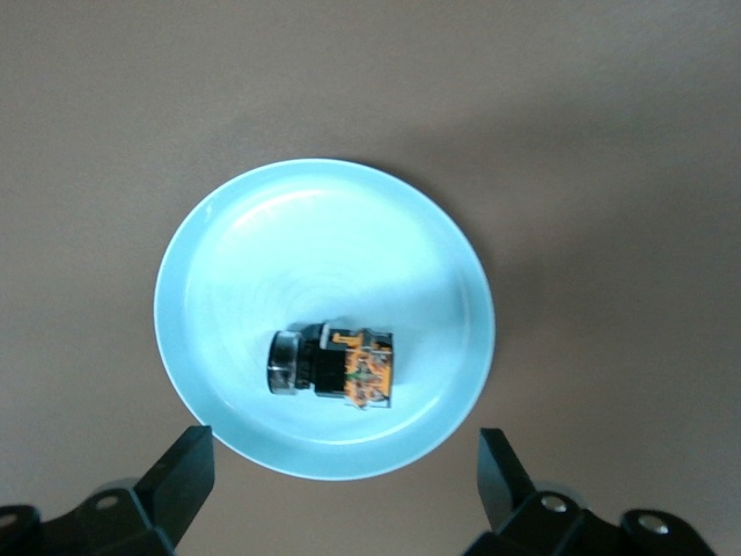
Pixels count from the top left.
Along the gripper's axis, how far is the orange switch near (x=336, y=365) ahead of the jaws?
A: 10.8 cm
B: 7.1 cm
B
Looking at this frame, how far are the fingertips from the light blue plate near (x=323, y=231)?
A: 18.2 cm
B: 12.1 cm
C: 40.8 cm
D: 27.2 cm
B
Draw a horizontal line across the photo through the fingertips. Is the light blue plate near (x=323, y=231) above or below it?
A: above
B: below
A
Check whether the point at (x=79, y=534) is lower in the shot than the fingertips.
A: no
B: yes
B
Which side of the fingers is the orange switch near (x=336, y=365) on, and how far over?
1.0 cm left
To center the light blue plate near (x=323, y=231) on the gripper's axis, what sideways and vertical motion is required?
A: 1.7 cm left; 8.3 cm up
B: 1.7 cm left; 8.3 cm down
A
